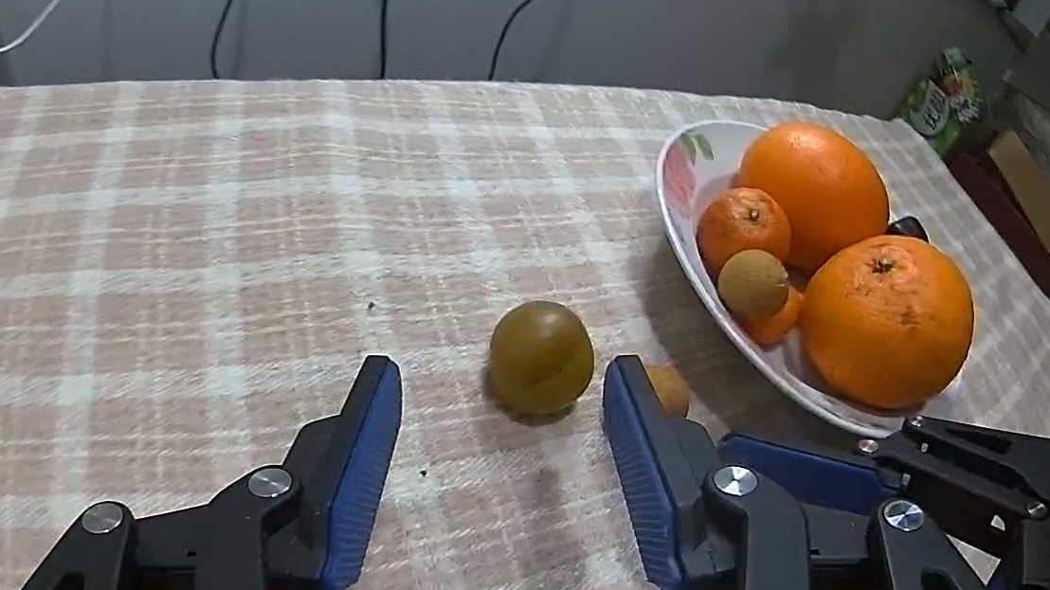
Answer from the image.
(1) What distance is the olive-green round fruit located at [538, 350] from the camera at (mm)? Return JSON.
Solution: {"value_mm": 165}
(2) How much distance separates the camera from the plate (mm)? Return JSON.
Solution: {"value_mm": 264}
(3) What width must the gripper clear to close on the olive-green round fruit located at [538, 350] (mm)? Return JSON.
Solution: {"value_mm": 32}
